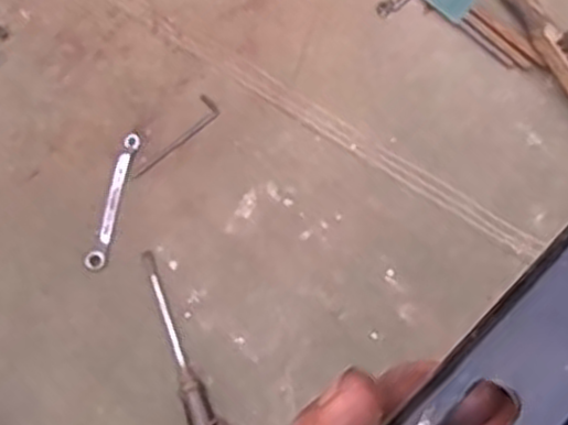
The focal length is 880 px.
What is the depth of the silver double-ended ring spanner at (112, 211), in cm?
84.2
